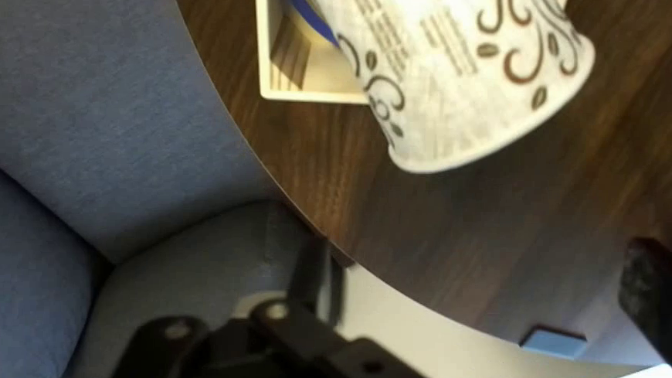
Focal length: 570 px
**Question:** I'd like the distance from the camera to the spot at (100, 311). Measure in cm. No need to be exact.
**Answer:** approx. 127 centimeters

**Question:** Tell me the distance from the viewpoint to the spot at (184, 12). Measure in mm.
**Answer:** approx. 308 millimeters

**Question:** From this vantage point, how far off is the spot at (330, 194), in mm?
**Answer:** approx. 376 millimeters

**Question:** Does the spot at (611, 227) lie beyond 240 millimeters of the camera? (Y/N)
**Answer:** Y

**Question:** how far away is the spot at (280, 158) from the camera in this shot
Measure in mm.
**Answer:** approx. 361 millimeters

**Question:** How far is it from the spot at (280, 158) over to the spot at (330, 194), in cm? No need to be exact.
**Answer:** approx. 4 centimeters

